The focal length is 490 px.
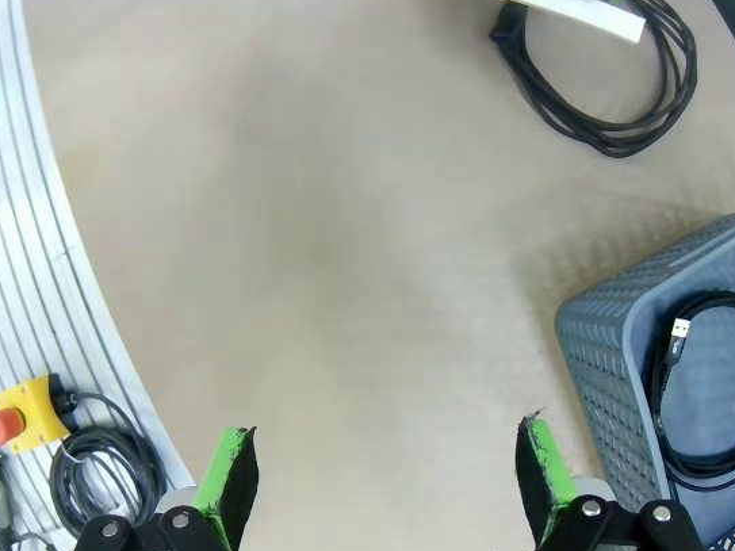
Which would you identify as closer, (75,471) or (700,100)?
(700,100)

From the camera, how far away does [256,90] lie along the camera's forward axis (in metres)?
0.337

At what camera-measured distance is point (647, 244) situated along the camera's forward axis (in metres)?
0.332

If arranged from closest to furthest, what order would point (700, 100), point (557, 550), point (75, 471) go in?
point (557, 550)
point (700, 100)
point (75, 471)

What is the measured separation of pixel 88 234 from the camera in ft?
1.118

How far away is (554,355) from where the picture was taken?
0.332m

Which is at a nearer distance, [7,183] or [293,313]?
[293,313]

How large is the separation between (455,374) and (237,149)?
0.223m

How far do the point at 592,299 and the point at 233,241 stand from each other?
0.804 ft

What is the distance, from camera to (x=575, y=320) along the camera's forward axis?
0.288 metres

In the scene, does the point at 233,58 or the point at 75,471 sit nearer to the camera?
the point at 233,58

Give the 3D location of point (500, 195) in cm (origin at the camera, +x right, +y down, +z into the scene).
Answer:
(9.3, -5.7, 33.4)

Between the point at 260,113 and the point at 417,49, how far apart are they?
12.4 centimetres

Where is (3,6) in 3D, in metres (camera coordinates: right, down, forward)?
(-0.532, -0.400, 0.493)

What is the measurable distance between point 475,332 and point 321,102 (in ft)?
0.644

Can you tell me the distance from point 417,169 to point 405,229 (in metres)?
0.043

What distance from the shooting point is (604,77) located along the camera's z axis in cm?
33.2

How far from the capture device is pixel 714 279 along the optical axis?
1.072 ft

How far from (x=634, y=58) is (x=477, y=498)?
1.215 feet

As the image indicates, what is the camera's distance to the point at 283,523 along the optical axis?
33.7 centimetres

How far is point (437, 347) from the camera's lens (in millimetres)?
334

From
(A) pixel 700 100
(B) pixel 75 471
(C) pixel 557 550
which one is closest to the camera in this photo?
(C) pixel 557 550

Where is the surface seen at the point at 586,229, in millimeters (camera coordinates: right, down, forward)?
(159, -35, 333)
